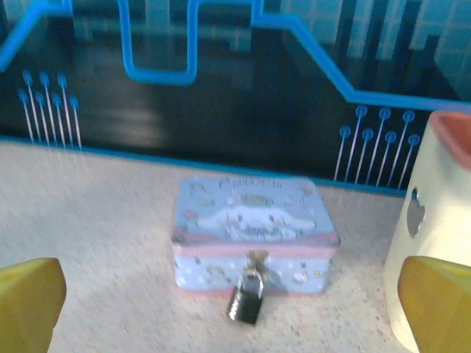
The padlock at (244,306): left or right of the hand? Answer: Right
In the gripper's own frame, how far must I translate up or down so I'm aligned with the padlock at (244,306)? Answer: 21.6 centimeters down
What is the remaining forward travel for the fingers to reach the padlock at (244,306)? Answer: 16.3 centimeters
